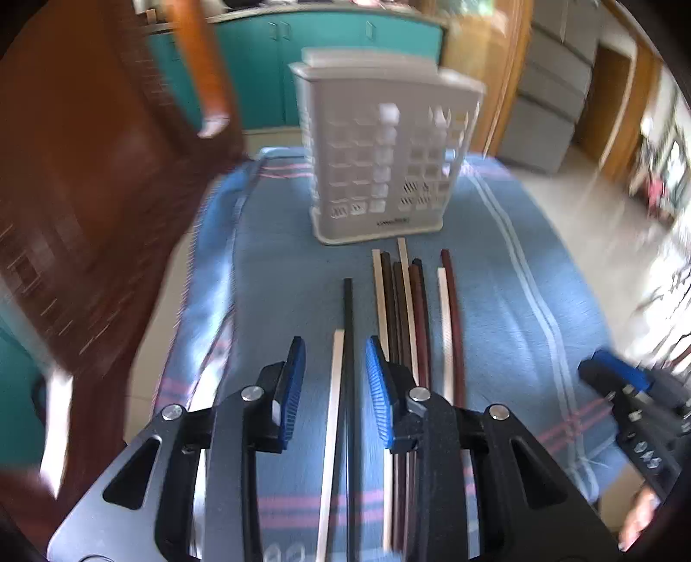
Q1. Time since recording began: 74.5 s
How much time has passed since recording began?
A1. 74.5 seconds have passed since recording began.

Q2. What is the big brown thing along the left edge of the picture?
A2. It looks like a brown wooden chair.

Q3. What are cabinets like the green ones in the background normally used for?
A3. They are normally used for storing household things such as dishes and food.

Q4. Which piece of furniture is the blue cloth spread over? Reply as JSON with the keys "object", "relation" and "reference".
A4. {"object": "blue cloth", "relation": "on", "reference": "table"}

Q5. Is the camera more than 13 cm away from the white holder @ (380, 173)? Answer yes or no.
A5. Yes.

Q6. Estimate the camera's range to point (207, 85). Report lengths in cm.
A6. 20.3 cm.

Q7. I need to know which is nearer the camera, the cloth @ (510, 277) or point (518, 351).
A7. Point (518, 351).

